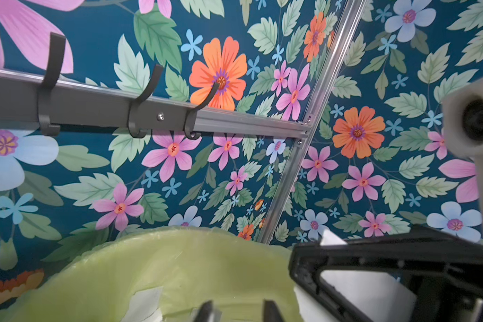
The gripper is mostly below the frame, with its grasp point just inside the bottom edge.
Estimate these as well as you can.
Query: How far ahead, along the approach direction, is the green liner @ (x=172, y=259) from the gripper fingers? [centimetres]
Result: 13.3 centimetres
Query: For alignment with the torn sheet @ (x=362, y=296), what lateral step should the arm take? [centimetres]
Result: 5.5 centimetres right
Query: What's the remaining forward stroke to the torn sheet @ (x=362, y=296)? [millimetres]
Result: 10 millimetres
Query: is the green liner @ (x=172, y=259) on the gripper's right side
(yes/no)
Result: no
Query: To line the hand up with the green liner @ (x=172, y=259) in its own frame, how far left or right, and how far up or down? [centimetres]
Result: 7.8 centimetres left, 10.3 centimetres down
